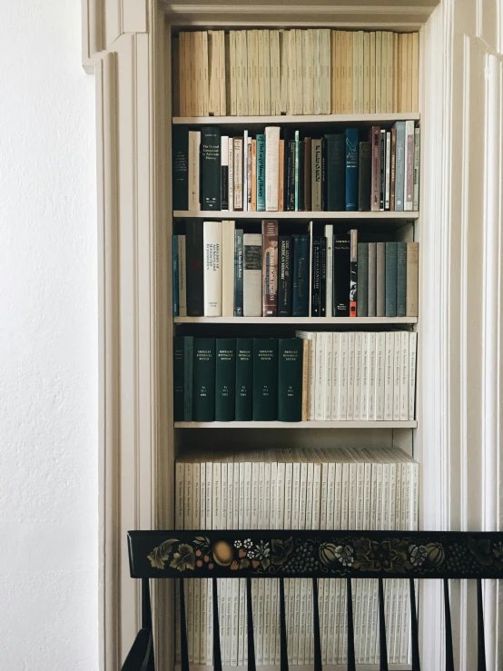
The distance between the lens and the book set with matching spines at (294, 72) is 1.63 m.
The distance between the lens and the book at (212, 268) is 1.65 m.
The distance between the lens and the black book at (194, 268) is 1.66 m.
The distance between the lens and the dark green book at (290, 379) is 1.65 m.
